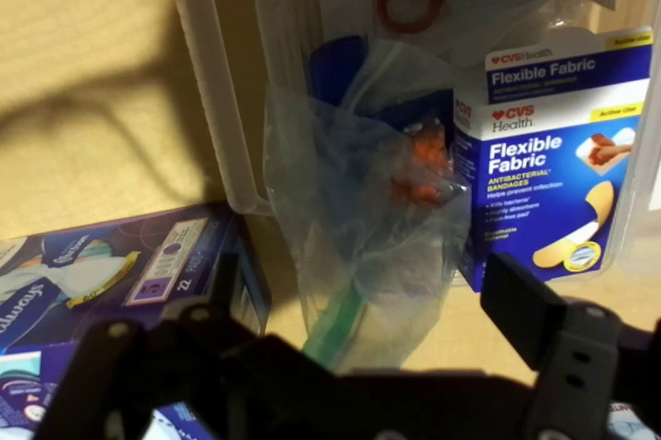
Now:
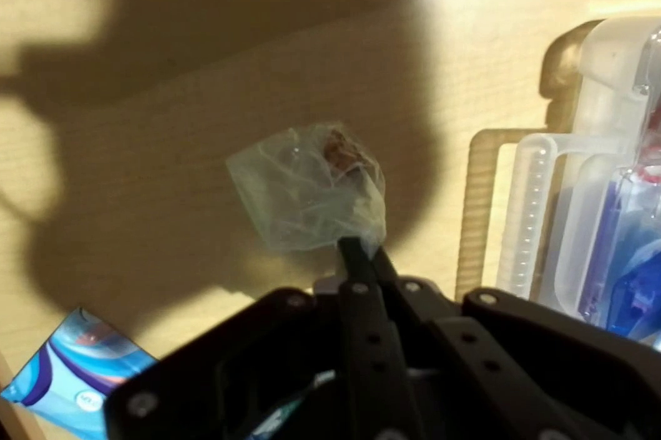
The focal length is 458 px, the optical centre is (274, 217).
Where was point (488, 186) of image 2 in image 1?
hidden
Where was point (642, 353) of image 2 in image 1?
on the gripper
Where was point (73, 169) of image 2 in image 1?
out of view
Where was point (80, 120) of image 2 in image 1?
out of view
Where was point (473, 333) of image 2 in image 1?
on the gripper
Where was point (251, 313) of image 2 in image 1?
on the gripper
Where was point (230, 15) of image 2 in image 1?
out of view
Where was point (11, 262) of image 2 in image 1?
out of view
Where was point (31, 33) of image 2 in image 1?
out of view
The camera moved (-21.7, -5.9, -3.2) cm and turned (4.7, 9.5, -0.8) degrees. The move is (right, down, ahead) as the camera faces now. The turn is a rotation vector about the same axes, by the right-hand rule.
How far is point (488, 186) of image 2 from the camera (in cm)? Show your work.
Match in image 1: hidden, so can't triangulate
Depth by eye ≈ 30.8 cm
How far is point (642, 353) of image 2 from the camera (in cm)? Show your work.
Match in image 1: it moves with the camera, so can't triangulate
Depth by eye ≈ 9.9 cm
